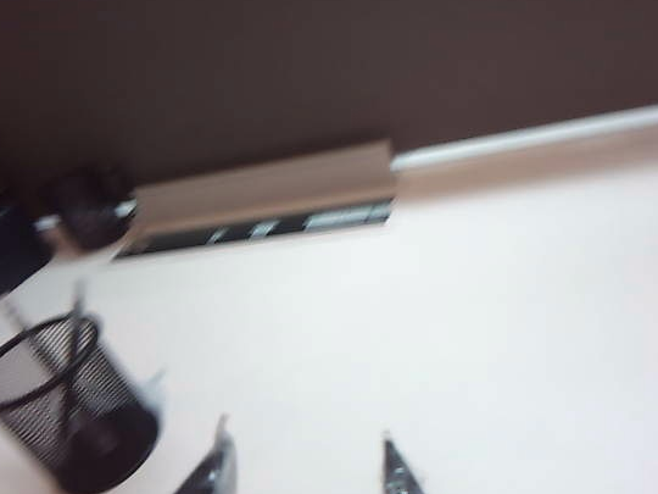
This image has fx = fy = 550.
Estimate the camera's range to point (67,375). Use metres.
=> About 0.356m
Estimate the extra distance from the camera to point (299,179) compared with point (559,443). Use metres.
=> About 0.380m
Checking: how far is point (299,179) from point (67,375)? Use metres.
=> About 0.395m
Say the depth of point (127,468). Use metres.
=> About 0.403m
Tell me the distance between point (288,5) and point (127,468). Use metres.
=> About 0.474m
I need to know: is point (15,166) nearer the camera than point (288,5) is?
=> No
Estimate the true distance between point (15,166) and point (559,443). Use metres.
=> About 0.807m
